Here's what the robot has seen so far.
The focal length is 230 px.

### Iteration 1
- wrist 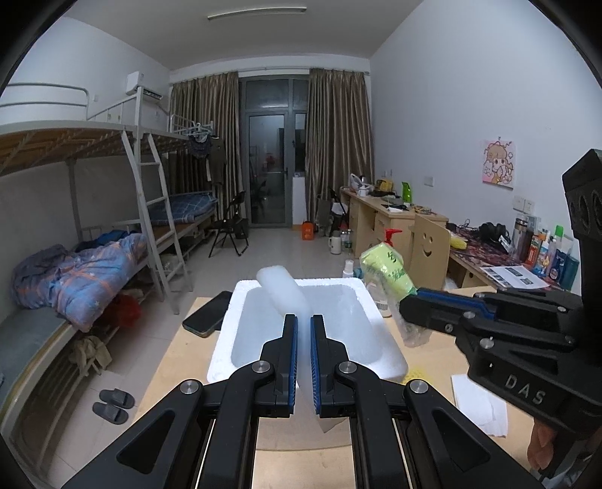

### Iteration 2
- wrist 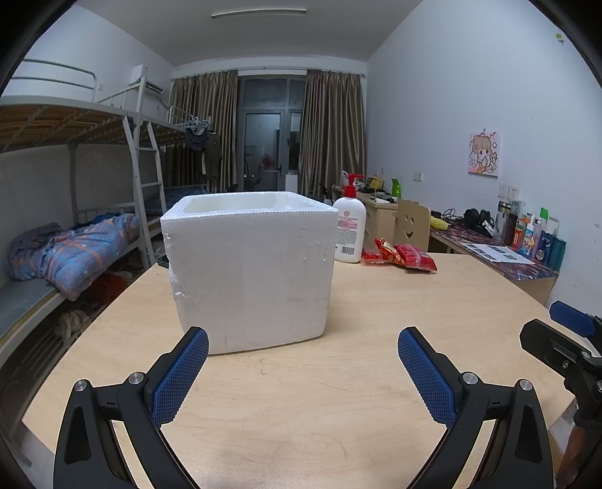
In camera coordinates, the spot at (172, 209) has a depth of 0.2 m.
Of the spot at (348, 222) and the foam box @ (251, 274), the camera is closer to the foam box @ (251, 274).
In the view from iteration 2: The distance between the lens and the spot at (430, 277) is 0.5 m.
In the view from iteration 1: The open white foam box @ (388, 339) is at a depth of 0.2 m.
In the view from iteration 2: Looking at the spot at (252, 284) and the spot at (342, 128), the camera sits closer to the spot at (252, 284).
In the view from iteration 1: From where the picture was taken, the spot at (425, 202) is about 2.0 m away.
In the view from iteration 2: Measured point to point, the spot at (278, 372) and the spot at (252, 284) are 0.1 m apart.
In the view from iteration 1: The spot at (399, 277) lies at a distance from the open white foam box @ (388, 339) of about 0.1 m.
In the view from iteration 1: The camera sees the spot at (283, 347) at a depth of 0.1 m.
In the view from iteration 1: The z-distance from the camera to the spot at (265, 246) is 3.1 m.
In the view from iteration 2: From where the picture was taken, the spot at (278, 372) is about 0.2 m away.
